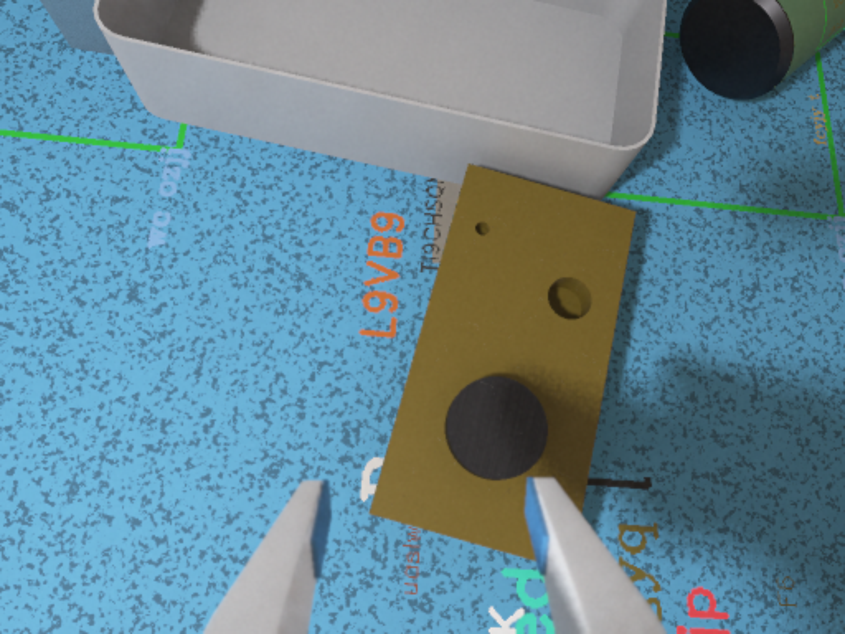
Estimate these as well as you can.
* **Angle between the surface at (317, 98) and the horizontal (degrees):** 90
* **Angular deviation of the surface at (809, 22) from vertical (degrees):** 49
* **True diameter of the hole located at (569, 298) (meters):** 0.020
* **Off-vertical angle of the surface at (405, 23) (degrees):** 90
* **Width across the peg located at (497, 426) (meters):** 0.042
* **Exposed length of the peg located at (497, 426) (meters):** 0.007
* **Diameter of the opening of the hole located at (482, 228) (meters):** 0.007
